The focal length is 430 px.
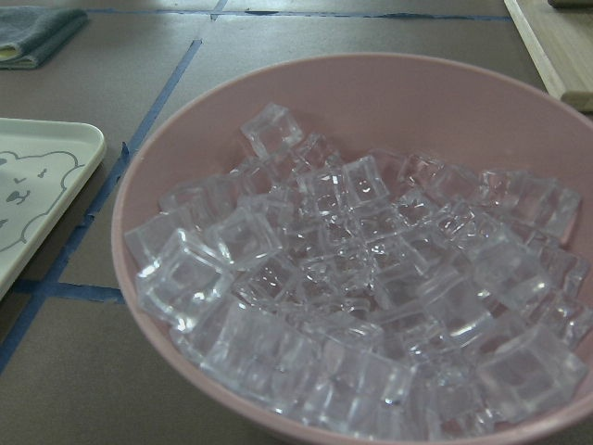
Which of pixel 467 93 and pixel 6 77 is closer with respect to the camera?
pixel 467 93

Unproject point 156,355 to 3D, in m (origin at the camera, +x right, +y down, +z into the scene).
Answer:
(-0.073, 0.068, 0.225)

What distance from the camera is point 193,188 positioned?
0.203m

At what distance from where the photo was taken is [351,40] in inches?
17.96

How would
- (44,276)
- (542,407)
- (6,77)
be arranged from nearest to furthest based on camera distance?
1. (542,407)
2. (44,276)
3. (6,77)

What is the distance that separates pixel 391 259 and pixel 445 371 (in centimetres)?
5.4

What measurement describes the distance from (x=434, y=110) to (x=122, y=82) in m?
0.313

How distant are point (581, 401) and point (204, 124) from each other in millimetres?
187

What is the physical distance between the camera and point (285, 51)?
44.7 centimetres

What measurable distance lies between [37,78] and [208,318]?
398mm

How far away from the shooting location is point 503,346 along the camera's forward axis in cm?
15.3

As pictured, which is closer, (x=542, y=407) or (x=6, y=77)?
(x=542, y=407)

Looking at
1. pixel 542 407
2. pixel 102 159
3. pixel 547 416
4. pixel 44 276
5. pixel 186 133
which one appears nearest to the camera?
pixel 547 416

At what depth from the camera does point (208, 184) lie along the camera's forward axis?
20.8 cm

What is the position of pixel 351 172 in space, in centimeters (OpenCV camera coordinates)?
(2.9, -2.7, 22.5)

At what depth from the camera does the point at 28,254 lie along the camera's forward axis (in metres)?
0.262

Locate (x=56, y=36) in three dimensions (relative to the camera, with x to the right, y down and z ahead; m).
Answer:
(-0.264, -0.207, 0.472)

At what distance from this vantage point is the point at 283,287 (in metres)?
0.180

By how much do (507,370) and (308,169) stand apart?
0.138 m

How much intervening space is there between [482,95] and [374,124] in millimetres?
58

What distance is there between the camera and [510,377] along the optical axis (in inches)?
5.76

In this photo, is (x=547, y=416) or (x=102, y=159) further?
(x=102, y=159)

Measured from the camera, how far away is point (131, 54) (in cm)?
45.6
